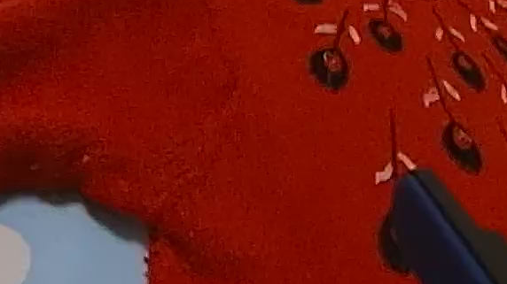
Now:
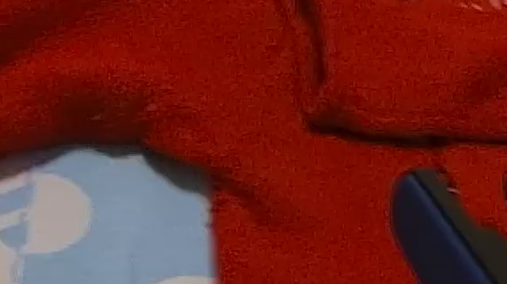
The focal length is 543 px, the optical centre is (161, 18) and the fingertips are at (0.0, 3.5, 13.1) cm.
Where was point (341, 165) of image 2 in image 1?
[289, 205]
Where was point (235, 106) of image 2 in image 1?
[177, 151]
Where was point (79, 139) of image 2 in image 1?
[21, 188]
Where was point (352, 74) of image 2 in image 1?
[310, 110]
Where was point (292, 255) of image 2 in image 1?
out of view
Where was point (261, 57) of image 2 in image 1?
[211, 98]
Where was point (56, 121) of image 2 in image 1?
out of view
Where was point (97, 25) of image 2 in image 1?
[40, 72]
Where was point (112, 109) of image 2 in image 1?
[48, 159]
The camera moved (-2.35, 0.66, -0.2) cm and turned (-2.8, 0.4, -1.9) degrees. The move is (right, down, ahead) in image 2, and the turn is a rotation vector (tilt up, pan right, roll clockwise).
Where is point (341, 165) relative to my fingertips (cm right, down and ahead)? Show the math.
In image 1: (289, 205)
Lens distortion: too large to triangulate
Depth ≈ 18.6 cm
Right of the camera ≈ 6.6 cm
Down from the camera ≈ 5.4 cm
Offset = (right, down, depth) - fingertips = (6.6, 5.4, 18.6) - (0.0, 3.5, 13.1) = (6.6, 1.9, 5.5) cm
Is that point where the fingertips would close? no
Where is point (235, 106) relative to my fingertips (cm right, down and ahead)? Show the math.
In image 1: (177, 151)
Lens distortion: small
With the camera's turn undone = (177, 151) rotated by (2.8, -0.4, 1.9) degrees = (169, 124)
Disparity in x = 169 - 235 = -66 px
Pixels from centre = 169 - 161 = 8 px
Depth = (focal length · move right - pixels from centre · move ahead) / disparity = (543 · (-2.35) - 8 · (-0.2)) / (-66) = (-1276.05 - (-1.6)) / (-66) = -1274.45 / (-66) = 19.3 cm
Right of the camera = (x - centre x) · depth / focal length = (235 - 161) · 19.3 / 543 = 2.6 cm
Down from the camera = (y - centre y) · depth / focal length = (106 - 18) · 19.3 / 543 = 3.1 cm
Offset = (right, down, depth) - fingertips = (2.6, 3.1, 19.3) - (0.0, 3.5, 13.1) = (2.6, -0.4, 6.2) cm
Is that point where the fingertips would close? no
